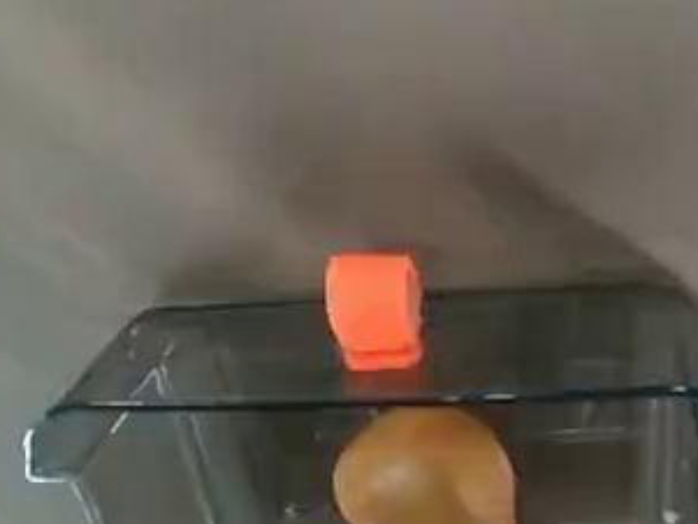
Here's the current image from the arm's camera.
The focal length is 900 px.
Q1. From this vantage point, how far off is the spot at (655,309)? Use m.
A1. Approximately 0.172 metres.

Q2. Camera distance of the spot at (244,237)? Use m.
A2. Approximately 0.190 metres.

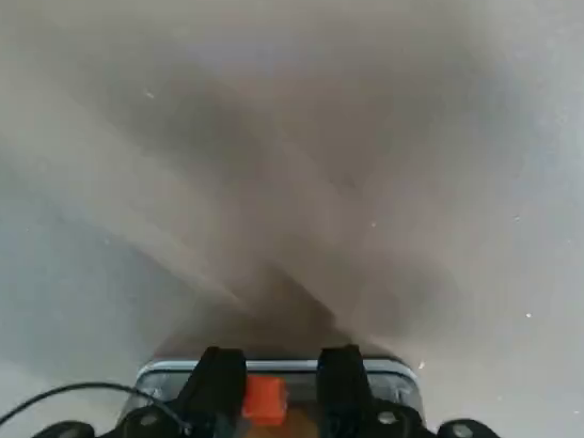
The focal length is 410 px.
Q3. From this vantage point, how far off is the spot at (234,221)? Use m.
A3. Approximately 0.147 metres.

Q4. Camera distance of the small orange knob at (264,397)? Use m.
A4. Approximately 0.154 metres.

